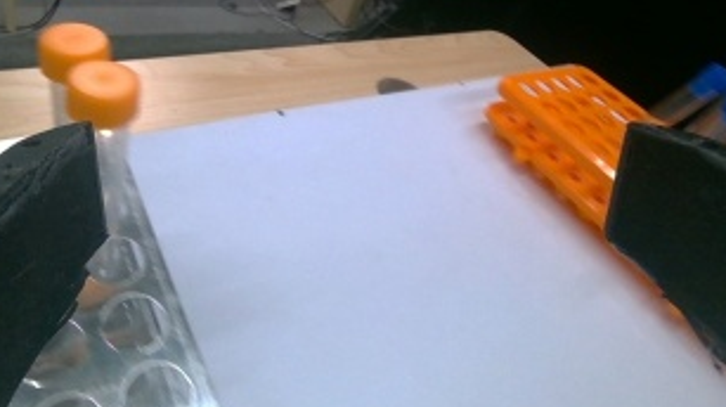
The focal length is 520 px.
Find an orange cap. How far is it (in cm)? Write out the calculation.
Position in the image: (72, 41)
Edges: (38, 63), (103, 30)
Size in pixels = sqrt((103 - 38)^2 + (63 - 30)^2) = 73 px
Actual size ≈ 2.2 cm
Distance from the camera = focal length * actual size / size in pixels = 520 * 2.2 / 73 = 15.7 cm
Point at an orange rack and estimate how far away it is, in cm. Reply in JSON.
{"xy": [564, 114], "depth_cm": 38.7}
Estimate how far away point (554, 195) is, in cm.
38.7
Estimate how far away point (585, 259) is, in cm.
34.3
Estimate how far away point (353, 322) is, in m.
0.26
